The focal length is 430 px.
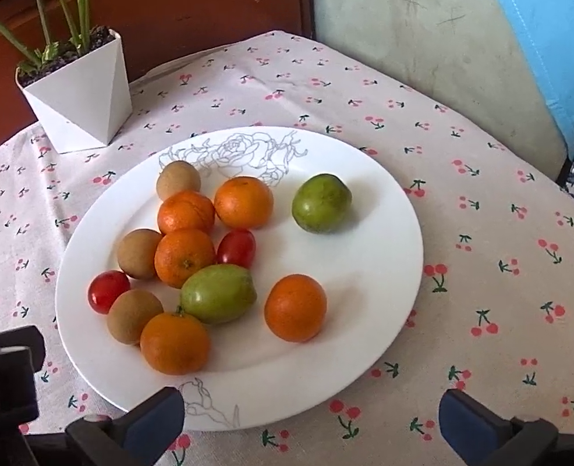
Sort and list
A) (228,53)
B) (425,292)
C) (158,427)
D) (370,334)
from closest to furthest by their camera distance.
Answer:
(158,427) < (370,334) < (425,292) < (228,53)

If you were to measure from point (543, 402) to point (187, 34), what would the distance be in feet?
1.451

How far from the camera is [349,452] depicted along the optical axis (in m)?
0.167

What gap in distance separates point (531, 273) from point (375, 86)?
0.206 m

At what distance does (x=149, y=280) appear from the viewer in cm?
23.1

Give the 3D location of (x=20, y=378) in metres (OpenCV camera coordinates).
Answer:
(-0.067, 0.033, 0.089)

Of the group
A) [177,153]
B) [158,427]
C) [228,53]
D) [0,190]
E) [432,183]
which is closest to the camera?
[158,427]

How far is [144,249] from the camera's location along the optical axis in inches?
8.66

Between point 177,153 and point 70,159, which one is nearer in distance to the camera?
point 177,153

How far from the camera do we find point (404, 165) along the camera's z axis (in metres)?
0.276

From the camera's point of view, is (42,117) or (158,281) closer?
(158,281)

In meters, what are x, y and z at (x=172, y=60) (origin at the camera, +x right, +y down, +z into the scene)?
(-0.122, -0.186, 0.426)

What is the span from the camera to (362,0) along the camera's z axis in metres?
0.398

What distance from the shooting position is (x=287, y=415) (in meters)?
0.165

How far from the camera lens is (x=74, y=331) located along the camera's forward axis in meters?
0.204

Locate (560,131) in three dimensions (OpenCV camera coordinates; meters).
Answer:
(0.213, -0.088, 0.289)

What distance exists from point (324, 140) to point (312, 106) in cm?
6.7

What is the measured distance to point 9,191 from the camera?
326 mm

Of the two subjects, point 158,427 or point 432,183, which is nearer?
point 158,427

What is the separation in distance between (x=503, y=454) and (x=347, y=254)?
0.165 m

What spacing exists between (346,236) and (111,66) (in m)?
0.231

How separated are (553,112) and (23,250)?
400 millimetres

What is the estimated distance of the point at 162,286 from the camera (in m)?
0.227
